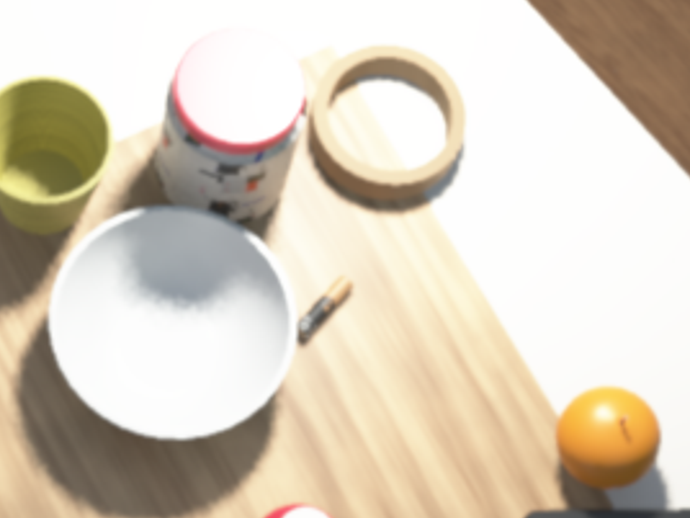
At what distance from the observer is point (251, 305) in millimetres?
1255

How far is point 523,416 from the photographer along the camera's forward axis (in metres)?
1.272

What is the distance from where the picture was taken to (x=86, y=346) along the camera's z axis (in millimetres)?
1233

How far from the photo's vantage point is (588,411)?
4.021ft
